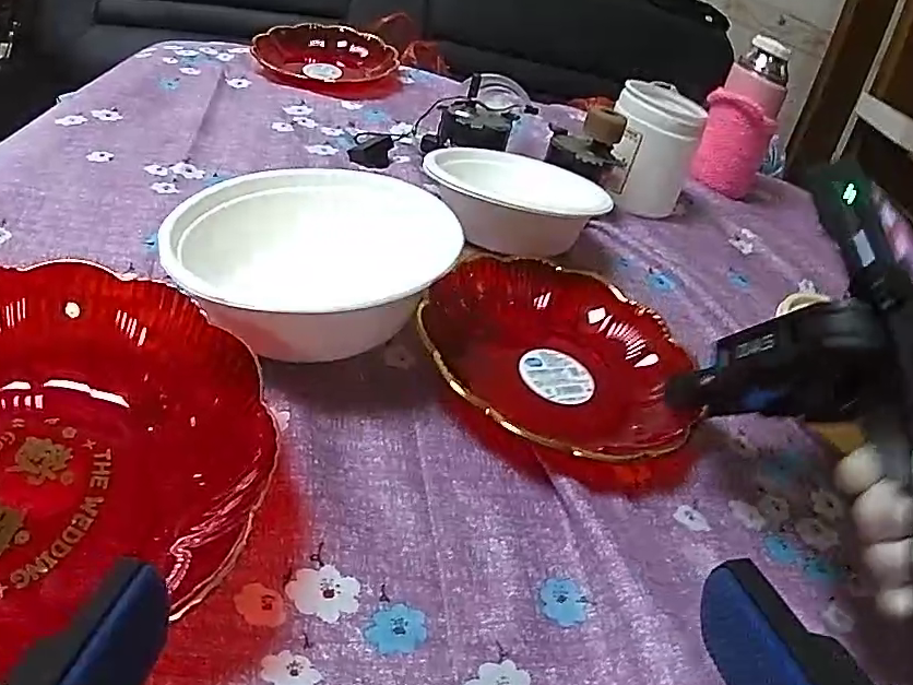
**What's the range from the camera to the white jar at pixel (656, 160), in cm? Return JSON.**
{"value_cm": 55.1}

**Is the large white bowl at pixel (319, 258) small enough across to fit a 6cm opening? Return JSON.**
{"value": false}

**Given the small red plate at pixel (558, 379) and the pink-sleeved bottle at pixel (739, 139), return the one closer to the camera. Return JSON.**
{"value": "small red plate"}

